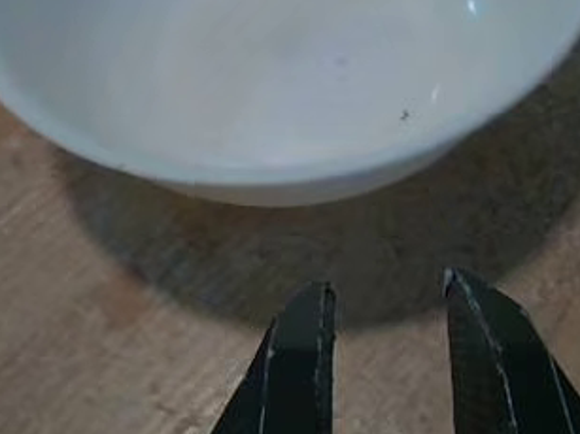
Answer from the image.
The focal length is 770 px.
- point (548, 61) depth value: 15.8 cm
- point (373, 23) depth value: 23.1 cm
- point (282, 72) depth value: 22.7 cm
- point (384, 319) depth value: 18.4 cm
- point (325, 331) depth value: 9.3 cm
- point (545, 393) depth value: 7.9 cm
